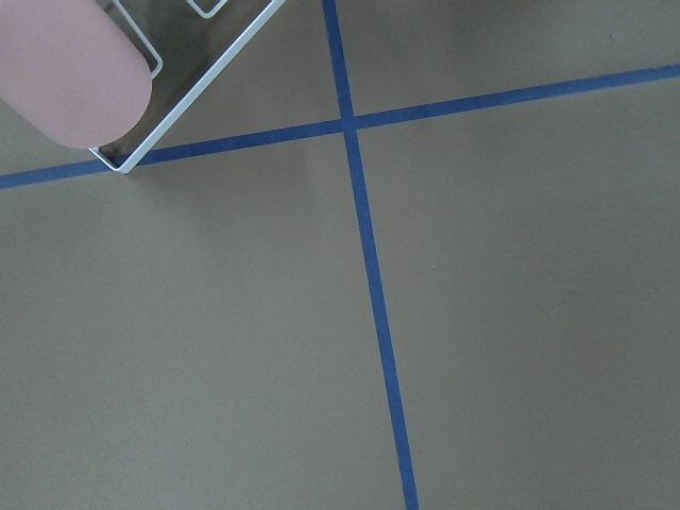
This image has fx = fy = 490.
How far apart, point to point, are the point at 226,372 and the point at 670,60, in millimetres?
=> ~411 millimetres
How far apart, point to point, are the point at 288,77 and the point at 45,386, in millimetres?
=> ~297 millimetres
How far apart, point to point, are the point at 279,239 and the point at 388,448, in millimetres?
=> ~179 millimetres
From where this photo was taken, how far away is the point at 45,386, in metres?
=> Close to 0.373 metres.
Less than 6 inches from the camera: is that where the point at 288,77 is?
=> No
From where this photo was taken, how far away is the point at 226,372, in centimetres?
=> About 37.4 centimetres from the camera.
